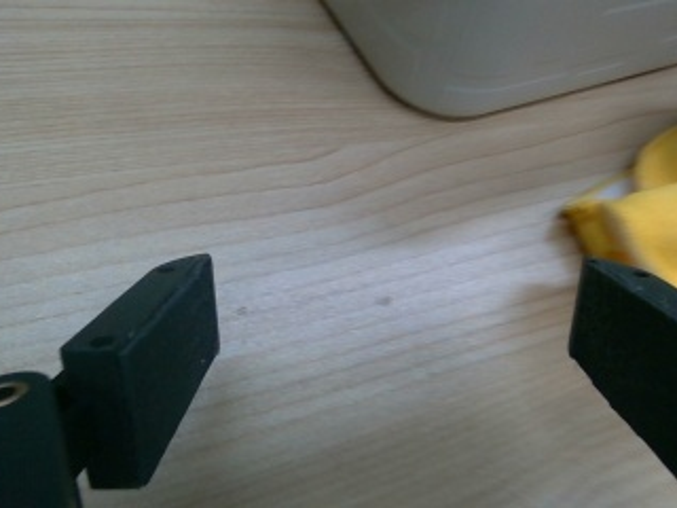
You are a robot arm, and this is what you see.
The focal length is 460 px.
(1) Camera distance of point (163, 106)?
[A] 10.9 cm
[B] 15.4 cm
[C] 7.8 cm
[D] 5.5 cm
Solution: [B]
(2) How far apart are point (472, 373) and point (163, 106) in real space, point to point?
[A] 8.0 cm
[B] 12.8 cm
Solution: [B]
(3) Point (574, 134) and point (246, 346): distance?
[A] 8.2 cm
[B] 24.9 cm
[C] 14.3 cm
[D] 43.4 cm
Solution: [C]
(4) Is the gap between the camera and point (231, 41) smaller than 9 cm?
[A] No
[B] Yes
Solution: [A]
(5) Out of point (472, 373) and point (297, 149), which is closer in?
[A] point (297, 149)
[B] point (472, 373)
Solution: [B]
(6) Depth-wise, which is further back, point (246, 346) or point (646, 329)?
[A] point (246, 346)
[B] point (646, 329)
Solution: [A]
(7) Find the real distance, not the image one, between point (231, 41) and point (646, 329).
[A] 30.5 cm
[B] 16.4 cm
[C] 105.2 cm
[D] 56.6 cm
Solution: [B]
